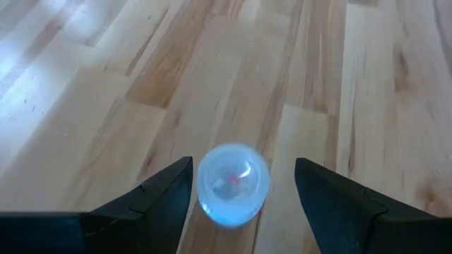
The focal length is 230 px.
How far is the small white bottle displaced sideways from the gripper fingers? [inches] 0.3 left
